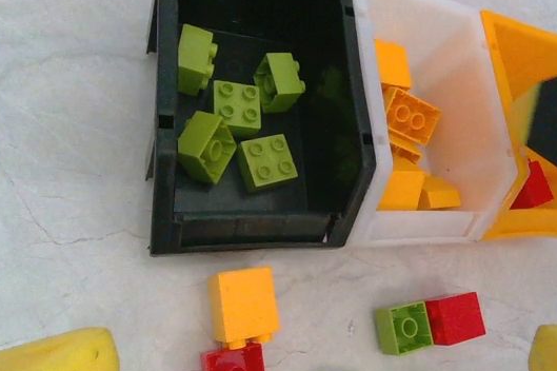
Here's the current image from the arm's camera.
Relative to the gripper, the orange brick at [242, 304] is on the left.
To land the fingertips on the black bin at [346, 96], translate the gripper 1.7 cm to the right, 1.3 cm up and 18.7 cm forward.
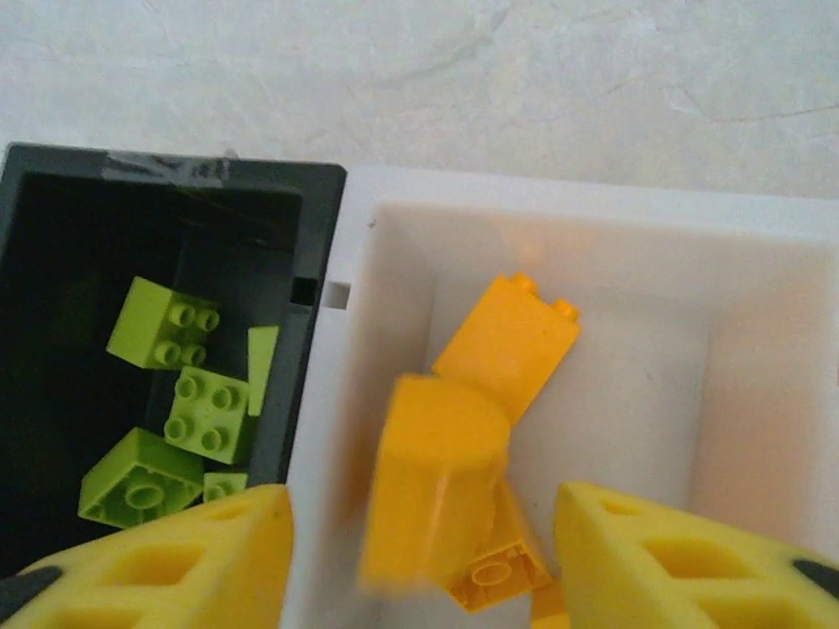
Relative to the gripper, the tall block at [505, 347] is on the right.
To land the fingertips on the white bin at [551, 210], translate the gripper 3.0 cm to the right, 4.2 cm up and 5.1 cm forward.
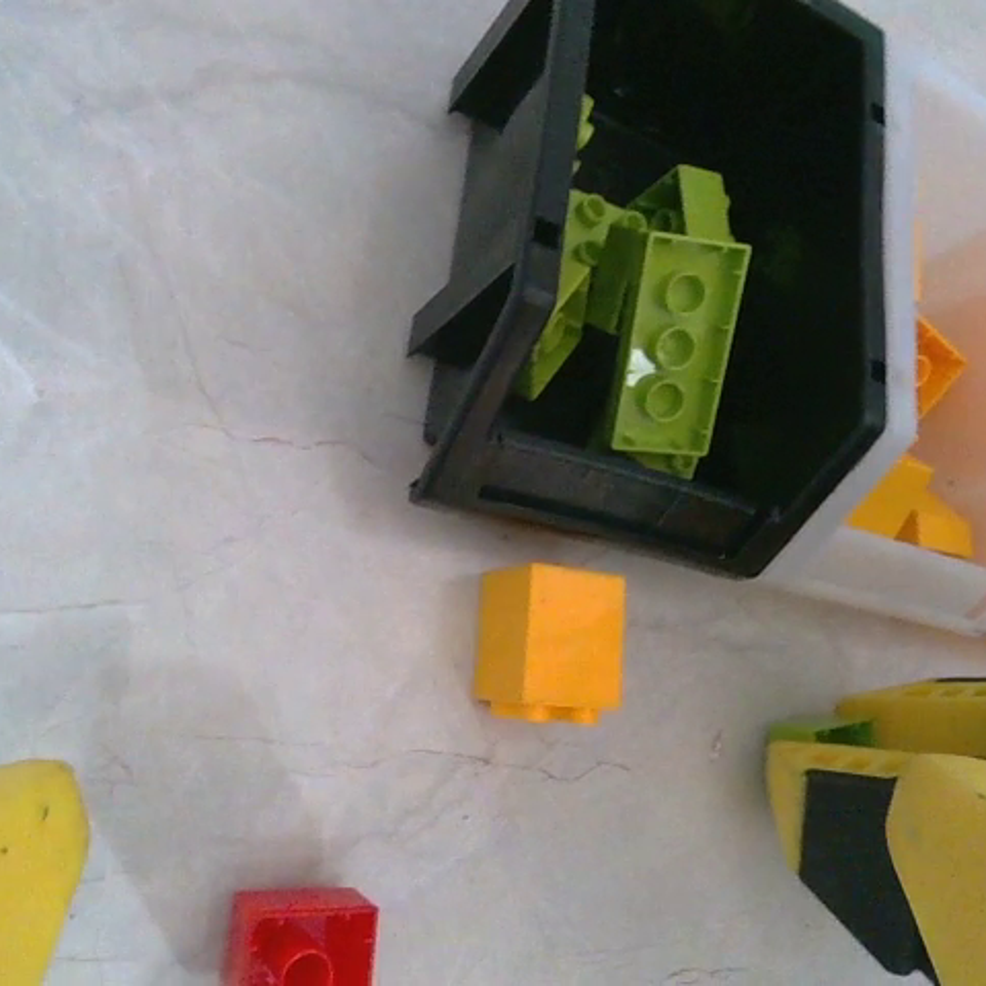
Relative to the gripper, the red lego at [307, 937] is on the left.
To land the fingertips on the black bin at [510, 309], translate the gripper 0.7 cm to the right, 3.0 cm up and 11.6 cm forward.
